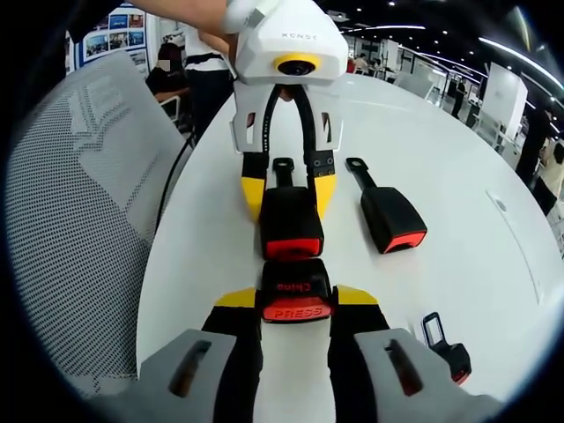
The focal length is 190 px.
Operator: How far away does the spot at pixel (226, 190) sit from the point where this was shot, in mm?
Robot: Estimated at 221 millimetres.
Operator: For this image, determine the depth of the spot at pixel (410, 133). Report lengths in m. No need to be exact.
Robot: Around 0.38 metres.
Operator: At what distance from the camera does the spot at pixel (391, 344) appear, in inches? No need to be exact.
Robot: It's about 2 inches away.
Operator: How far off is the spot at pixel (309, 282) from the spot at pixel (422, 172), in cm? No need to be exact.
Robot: I get 28 centimetres.
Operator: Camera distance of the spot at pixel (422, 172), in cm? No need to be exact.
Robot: The depth is 26 centimetres.
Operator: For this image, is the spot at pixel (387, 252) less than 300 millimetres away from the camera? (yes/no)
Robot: Yes
